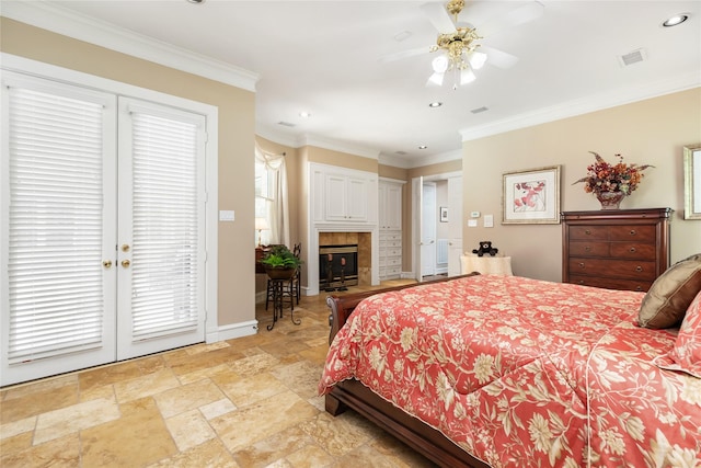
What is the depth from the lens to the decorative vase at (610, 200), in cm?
343.6
